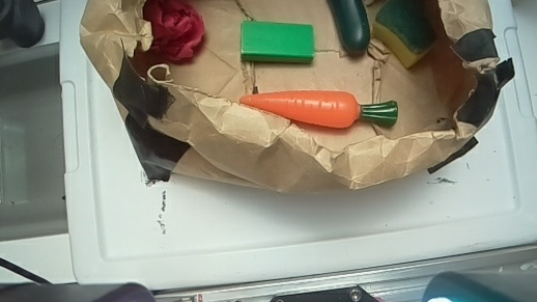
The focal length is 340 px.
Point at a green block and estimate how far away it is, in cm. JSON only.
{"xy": [276, 43], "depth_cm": 28.3}
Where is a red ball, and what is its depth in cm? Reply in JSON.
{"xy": [175, 28], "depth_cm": 27.1}
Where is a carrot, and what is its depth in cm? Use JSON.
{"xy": [312, 108], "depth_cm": 27.5}
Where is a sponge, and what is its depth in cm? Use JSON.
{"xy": [406, 23], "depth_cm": 26.8}
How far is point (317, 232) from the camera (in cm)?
28.0
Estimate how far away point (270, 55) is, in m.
0.28
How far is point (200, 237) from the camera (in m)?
0.28
